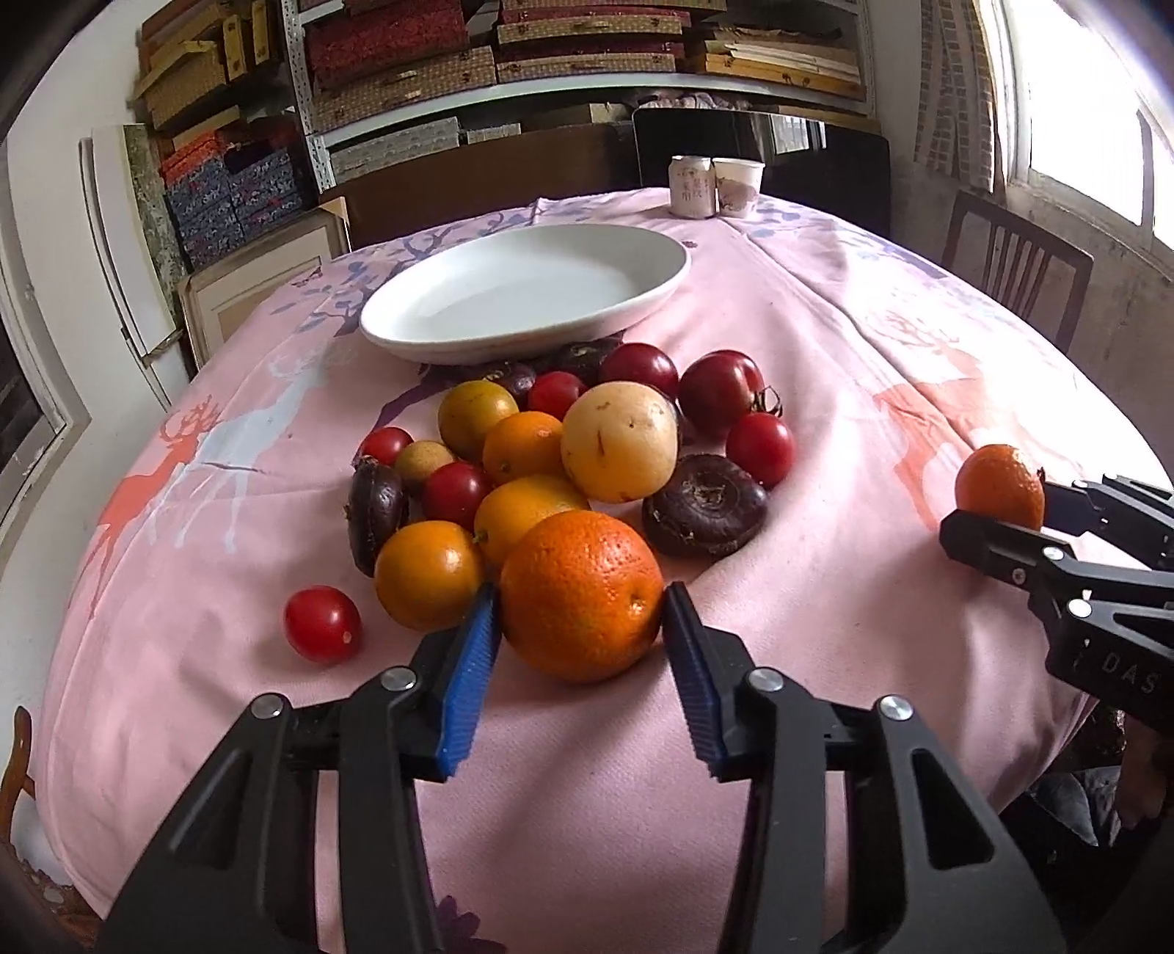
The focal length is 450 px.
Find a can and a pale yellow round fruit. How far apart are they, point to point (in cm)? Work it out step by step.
Can: at (690, 187), depth ≈ 50.4 cm
Pale yellow round fruit: at (618, 442), depth ≈ 14.1 cm
Difference across the image ≈ 41.1 cm
Depth difference = 50.4 - 14.1 = 36.3 cm
Distance = √(difference across the image² + depth difference²) = √(41.1² + 36.3²) = 54.8 cm
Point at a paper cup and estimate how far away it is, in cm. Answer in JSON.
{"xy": [737, 187], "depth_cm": 49.4}
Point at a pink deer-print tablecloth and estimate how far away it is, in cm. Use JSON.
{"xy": [806, 352], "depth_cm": 25.1}
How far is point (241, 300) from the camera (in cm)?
101.7
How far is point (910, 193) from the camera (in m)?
1.029
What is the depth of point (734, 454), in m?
0.173
